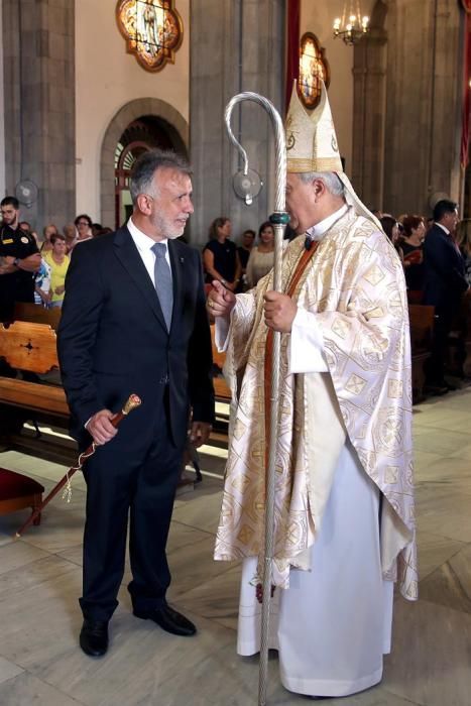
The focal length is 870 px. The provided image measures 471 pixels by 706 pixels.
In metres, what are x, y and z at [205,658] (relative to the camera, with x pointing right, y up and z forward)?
(-0.10, -1.06, 3.01)

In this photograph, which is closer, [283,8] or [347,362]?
[347,362]

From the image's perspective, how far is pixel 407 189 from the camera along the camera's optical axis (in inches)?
610

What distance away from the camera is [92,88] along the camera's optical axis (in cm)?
1407

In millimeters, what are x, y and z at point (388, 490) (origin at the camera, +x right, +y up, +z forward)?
(482, -433, 2730)

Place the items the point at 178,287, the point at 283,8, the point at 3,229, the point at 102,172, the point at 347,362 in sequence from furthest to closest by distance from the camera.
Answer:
1. the point at 102,172
2. the point at 283,8
3. the point at 3,229
4. the point at 178,287
5. the point at 347,362

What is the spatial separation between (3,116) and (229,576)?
10818 millimetres

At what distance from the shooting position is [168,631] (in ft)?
10.5

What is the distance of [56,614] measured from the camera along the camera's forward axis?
11.0 feet

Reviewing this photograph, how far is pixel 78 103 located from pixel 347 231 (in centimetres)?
1205

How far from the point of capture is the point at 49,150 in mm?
12984

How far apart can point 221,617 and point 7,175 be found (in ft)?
35.6

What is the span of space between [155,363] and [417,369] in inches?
200

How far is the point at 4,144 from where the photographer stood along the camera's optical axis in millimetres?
13023

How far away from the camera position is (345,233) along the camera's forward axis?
8.94 feet

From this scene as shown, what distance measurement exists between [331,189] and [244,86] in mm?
7338

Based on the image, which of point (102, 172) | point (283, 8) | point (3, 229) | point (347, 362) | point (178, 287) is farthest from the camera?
point (102, 172)

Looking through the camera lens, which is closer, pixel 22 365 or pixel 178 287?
pixel 178 287

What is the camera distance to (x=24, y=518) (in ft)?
14.7

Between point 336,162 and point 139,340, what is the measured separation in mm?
870

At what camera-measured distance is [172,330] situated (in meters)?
3.00

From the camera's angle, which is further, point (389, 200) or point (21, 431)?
point (389, 200)

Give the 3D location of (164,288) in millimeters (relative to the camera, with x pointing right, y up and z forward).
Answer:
(-246, 223, 3029)
